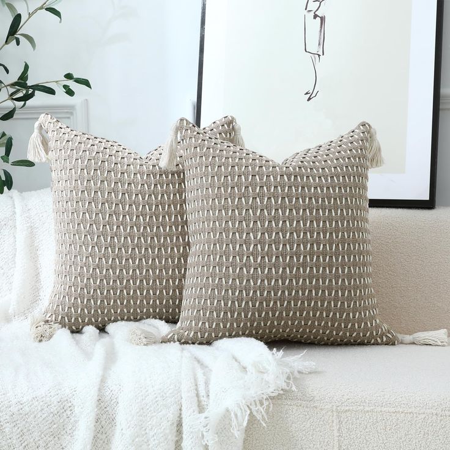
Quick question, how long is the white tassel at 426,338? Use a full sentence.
Along its longest axis, the white tassel at 426,338 measures 0.10 m.
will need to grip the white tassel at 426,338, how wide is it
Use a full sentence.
A grasp on the white tassel at 426,338 requires a jaw opening of about 0.03 m.
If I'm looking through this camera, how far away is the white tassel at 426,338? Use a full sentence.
The white tassel at 426,338 appears at a camera distance of 1.60 m.
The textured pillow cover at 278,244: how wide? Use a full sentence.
For the textured pillow cover at 278,244, the width is 0.47 m.
